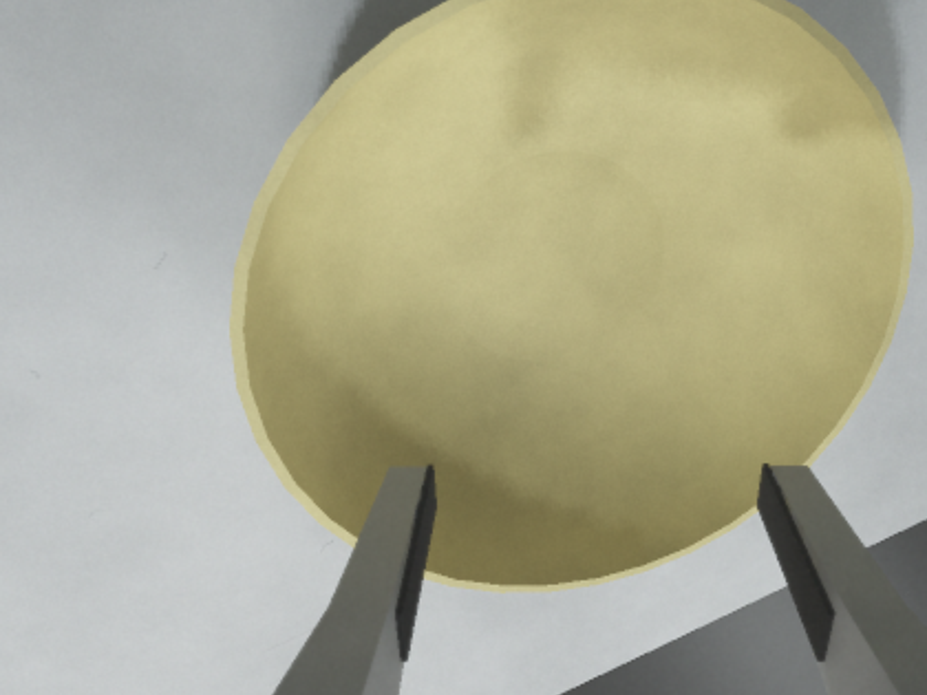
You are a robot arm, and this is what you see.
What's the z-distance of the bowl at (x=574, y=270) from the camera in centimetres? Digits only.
23.6

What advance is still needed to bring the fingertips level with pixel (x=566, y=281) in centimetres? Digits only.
10.6

